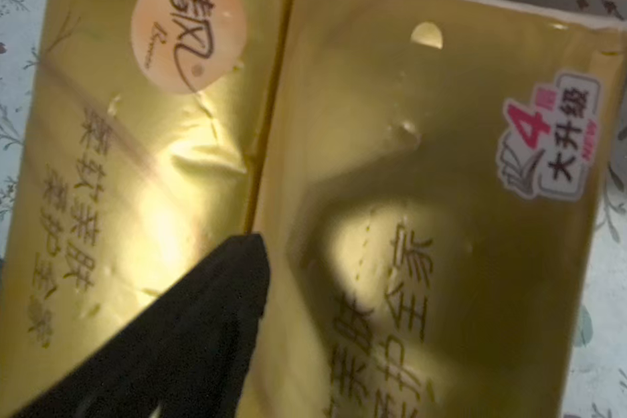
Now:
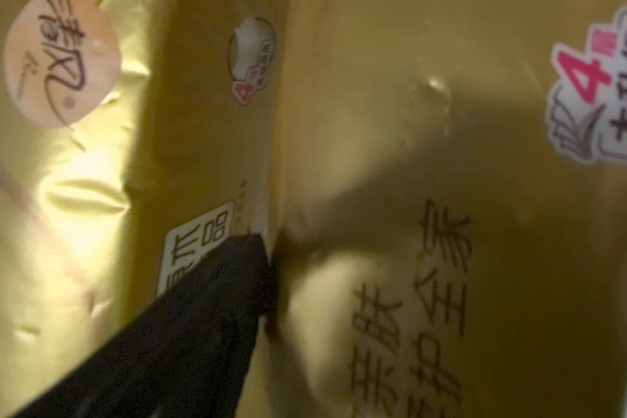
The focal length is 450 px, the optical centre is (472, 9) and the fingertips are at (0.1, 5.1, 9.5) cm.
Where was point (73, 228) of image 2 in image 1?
[197, 192]
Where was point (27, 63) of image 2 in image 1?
[156, 33]
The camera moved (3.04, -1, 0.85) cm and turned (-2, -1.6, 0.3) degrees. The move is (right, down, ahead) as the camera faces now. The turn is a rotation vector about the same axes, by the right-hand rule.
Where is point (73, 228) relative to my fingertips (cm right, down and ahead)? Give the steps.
Match in image 1: (197, 192)
Lens distortion: small
Without the rotation = (197, 192) rotated by (2, 1.6, -0.3) degrees = (218, 173)
Parallax in x = 218 - 73 = 145 px
Pixels from centre = 218 - 472 = -254 px
Depth = (focal length * move right - pixels from centre * move ahead) / parallax = (450 * 3.04 - (-254) * 0.85) / 145 = (1368 - (-215.9)) / 145 = 1583.9 / 145 = 10.9 cm
Right of the camera: about -9.7 cm
Down from the camera: about 5.0 cm
From the fingertips = (right, down, depth) - fingertips = (-9.7, 5.0, 10.9) - (0.1, 5.1, 9.5) = (-9.8, -0.1, 1.4) cm
Between the fingers? no
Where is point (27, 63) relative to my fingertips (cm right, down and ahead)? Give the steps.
Match in image 1: (156, 33)
Lens distortion: small
Without the rotation = (156, 33) rotated by (2, 1.6, -0.3) degrees = (175, 19)
Parallax in x = 175 - 27 = 148 px
Pixels from centre = 175 - 472 = -297 px
Depth = (focal length * move right - pixels from centre * move ahead) / parallax = (450 * 3.04 - (-297) * 0.85) / 148 = (1368 - (-252.45)) / 148 = 1620.45 / 148 = 10.9 cm
Right of the camera = (x - centre x) * depth / focal length = (27 - 472) * 10.9 / 450 = -10.8 cm
Down from the camera = (y - centre y) * depth / focal length = (63 - 9) * 10.9 / 450 = 1.3 cm
From the fingertips = (right, down, depth) - fingertips = (-10.8, 1.3, 10.9) - (0.1, 5.1, 9.5) = (-10.9, -3.8, 1.4) cm
Between the fingers? no
